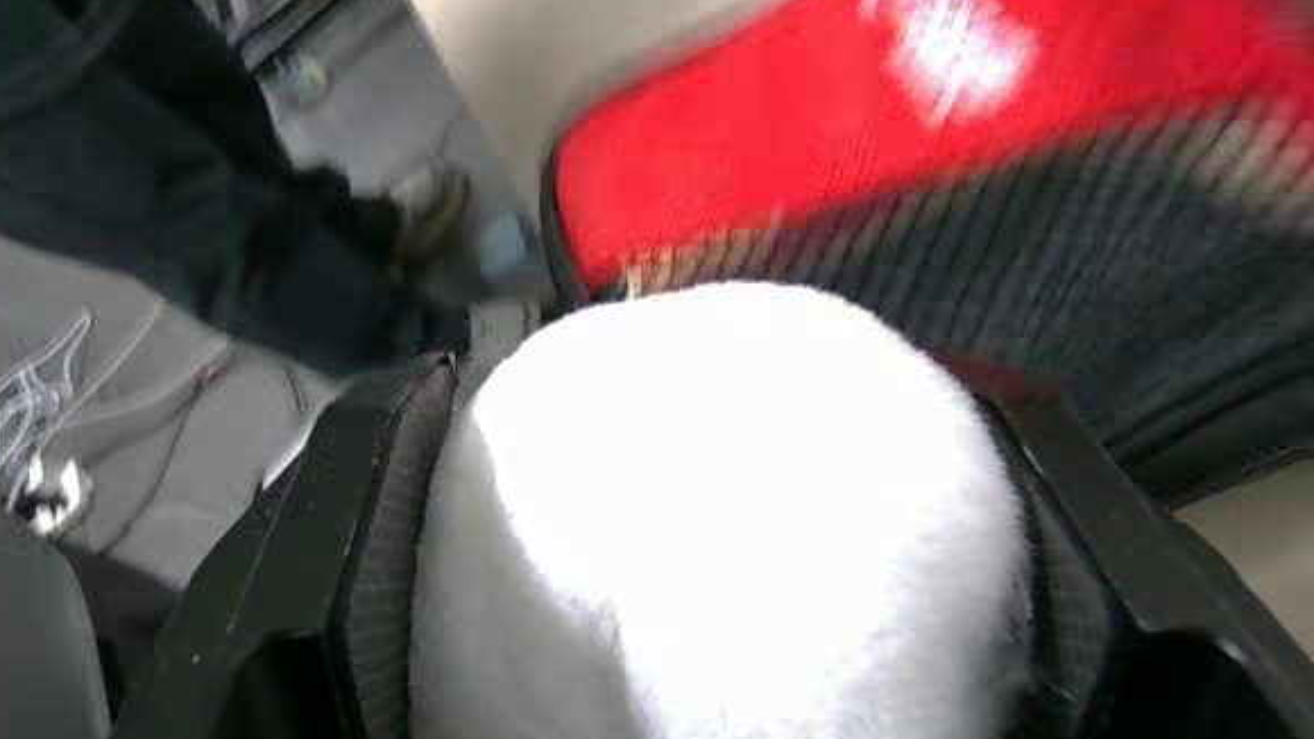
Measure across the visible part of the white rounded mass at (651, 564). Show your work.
Physical size ≈ 5.0 cm
Opposite edges: (417, 564), (1031, 564)
Size in pixels = 1031 - 417 = 614 px
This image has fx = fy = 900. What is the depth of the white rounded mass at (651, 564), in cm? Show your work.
Depth = focal length × physical size / size in pixels = 900 × 5.0 / 614 = 7.3 cm
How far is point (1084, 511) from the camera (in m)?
0.066
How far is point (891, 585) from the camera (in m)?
0.065
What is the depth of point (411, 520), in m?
0.077
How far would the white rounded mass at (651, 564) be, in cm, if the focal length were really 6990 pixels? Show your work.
Depth = focal length × physical size / size in pixels = 6990 × 5.0 / 614 = 56.9 cm
